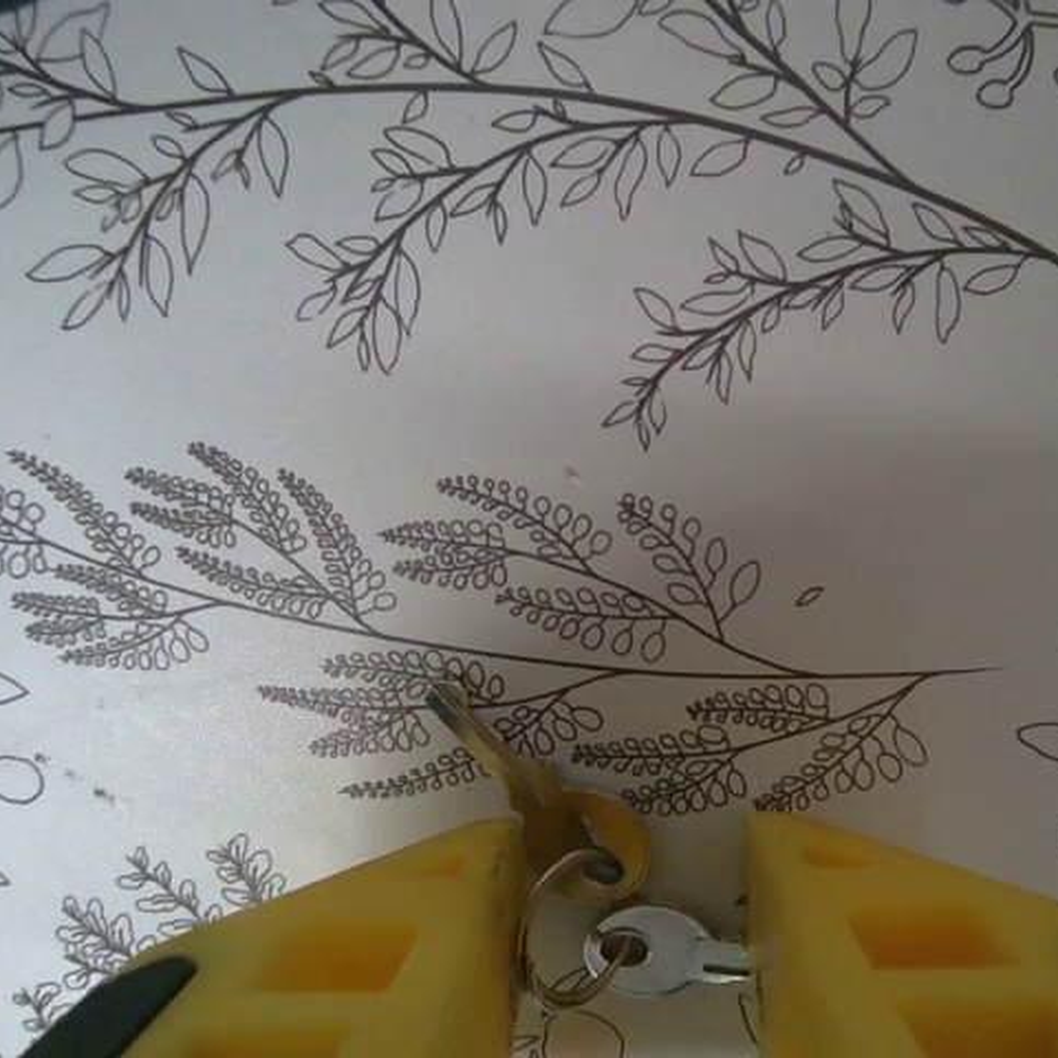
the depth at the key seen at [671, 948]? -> It's about 0.095 m away.
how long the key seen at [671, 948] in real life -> I'd guess 0.015 m.
